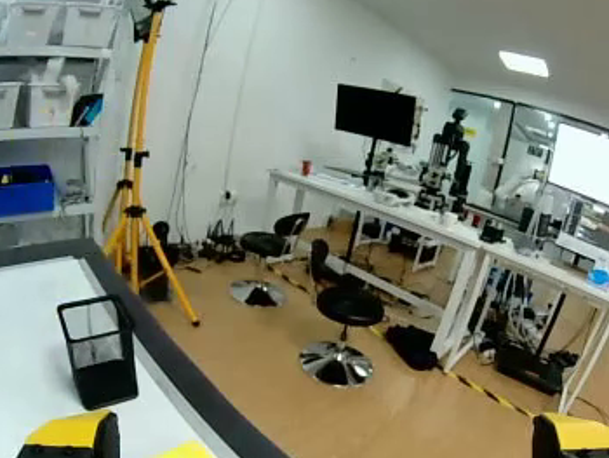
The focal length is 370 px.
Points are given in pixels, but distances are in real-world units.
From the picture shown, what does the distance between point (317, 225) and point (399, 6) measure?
8.692 ft

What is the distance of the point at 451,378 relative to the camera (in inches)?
68.79

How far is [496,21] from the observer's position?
2956 mm

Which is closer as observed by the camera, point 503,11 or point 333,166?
point 503,11

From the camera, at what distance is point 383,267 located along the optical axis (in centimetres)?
321.9

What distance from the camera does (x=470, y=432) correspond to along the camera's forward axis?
134.2 centimetres

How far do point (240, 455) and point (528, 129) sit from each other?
587.1 cm

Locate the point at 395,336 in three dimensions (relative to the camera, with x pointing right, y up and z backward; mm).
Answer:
(537, -632, -2049)

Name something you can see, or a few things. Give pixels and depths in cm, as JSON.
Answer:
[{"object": "yellow tripod", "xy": [136, 181], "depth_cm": 173.3}]

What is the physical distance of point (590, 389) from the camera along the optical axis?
5.606ft

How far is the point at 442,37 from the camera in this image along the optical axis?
3.91 meters

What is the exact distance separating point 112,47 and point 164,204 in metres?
1.25

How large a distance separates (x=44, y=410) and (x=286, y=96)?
10.508 feet

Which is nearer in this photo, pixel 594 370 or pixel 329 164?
pixel 594 370

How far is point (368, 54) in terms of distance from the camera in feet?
12.46

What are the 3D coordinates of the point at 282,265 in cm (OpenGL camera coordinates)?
(-17.3, -28.8, -290.0)

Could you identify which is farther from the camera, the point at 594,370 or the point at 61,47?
the point at 594,370

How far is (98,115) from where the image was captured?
1.71 meters
